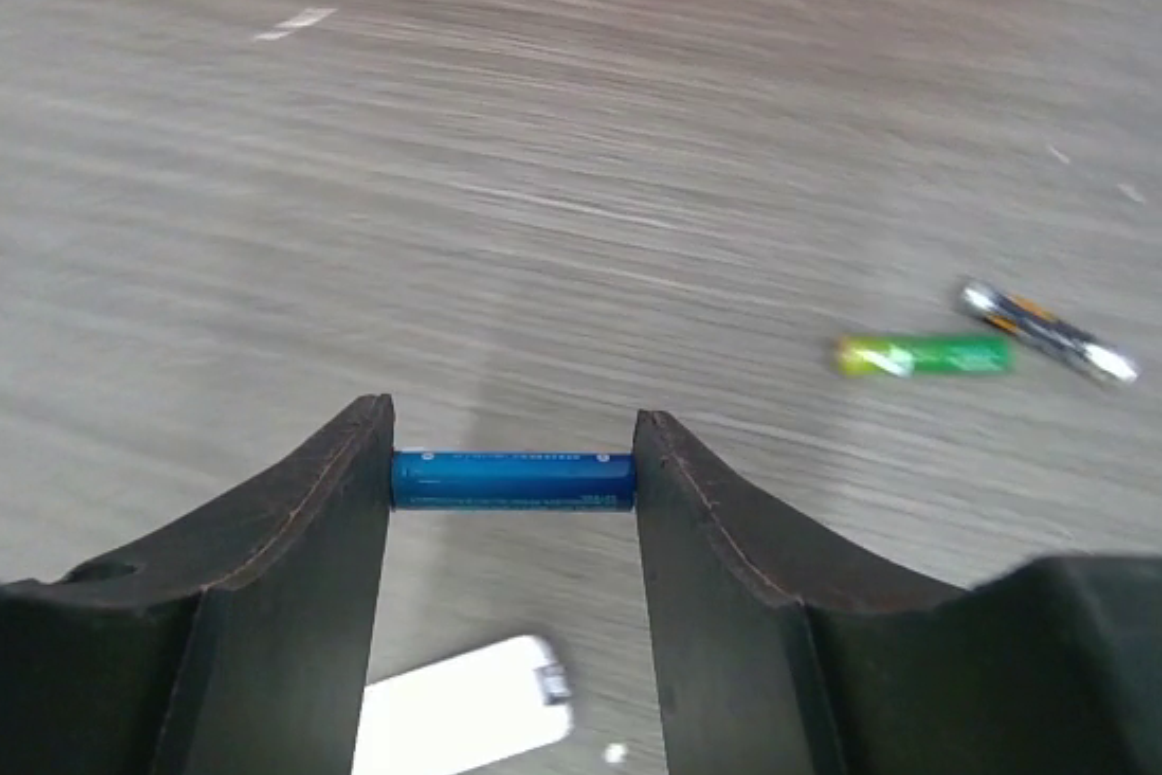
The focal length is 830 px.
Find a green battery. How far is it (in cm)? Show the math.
Location: (860, 354)
Opposite edges: (837, 355), (1012, 355)
Size in the image = 1012 - 837 = 175 px
True size ≈ 4.4 cm
Distance = focal length * true size / size in the image = 830 * 4.4 / 175 = 20.9 cm
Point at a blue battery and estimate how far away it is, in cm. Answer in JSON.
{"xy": [555, 481], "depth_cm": 13.7}
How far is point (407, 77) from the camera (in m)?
0.262
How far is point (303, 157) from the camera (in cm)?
26.1
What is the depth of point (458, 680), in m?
0.215
